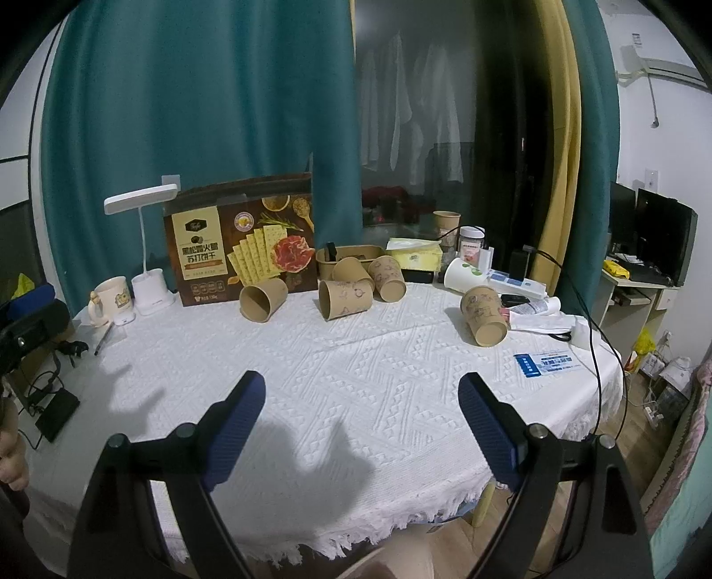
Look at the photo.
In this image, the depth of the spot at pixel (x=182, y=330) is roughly 47 cm.
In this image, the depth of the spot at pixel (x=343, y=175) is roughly 60 cm.
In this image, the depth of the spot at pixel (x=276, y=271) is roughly 58 cm.
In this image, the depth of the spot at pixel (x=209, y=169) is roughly 54 cm.
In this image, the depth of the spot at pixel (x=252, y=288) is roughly 52 cm.
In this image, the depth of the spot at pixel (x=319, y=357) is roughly 41 cm.
